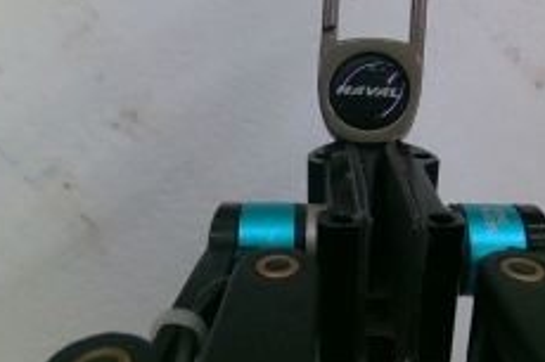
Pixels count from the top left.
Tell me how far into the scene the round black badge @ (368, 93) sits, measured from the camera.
The camera is 0.122 m from the round black badge @ (368, 93).

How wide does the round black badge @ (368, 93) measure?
The round black badge @ (368, 93): about 0.018 m.

